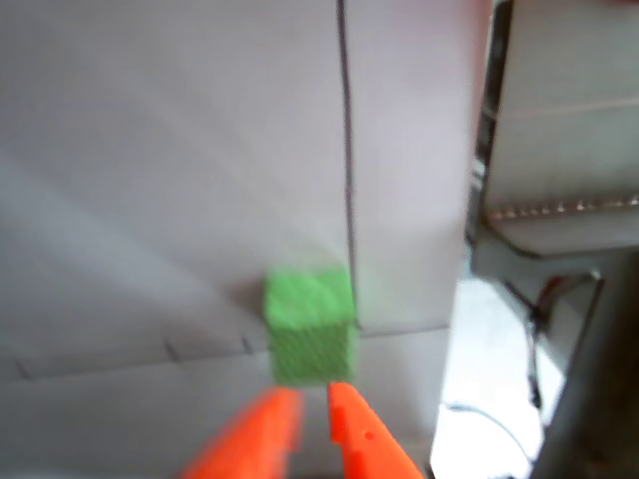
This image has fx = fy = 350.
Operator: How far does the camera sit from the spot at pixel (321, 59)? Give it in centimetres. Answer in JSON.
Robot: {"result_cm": 15.0}
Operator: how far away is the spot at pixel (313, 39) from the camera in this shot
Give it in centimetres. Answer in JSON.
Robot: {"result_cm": 14.6}
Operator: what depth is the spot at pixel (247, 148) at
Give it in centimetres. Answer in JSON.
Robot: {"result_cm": 17.0}
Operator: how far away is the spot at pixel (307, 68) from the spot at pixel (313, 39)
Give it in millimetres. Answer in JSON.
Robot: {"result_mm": 11}
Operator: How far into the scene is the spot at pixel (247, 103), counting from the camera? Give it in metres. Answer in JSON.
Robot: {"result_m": 0.159}
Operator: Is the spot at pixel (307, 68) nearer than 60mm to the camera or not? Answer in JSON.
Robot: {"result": false}
